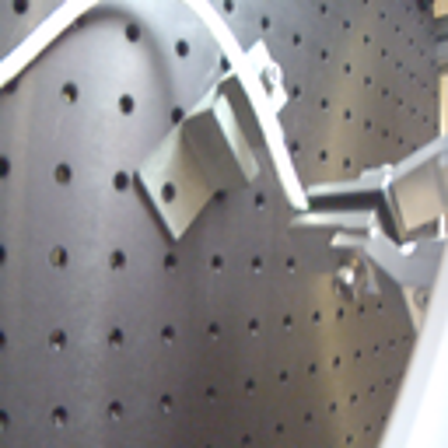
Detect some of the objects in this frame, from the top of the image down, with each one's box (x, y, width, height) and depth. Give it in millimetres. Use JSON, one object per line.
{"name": "metal angle bracket", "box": [136, 42, 151, 200], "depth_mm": 158}
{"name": "metal bolt", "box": [262, 63, 22, 28], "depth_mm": 183}

